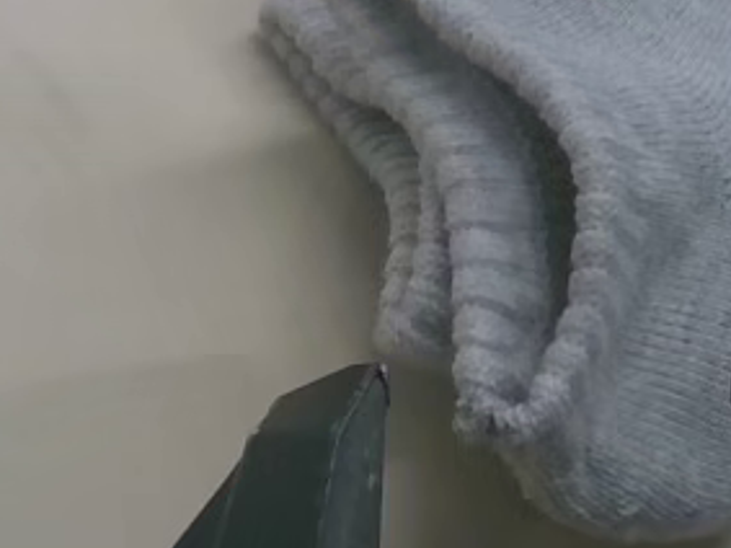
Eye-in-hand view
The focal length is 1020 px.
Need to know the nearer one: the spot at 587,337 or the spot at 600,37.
The spot at 587,337, by the look of it.
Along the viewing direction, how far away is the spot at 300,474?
Depth: 0.073 metres.
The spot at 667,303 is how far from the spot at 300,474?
Somewhere around 0.055 metres.
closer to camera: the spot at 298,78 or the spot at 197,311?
The spot at 197,311.
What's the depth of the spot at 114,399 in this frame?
The camera is 0.111 metres from the spot at 114,399.
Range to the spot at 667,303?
0.111 metres from the camera.
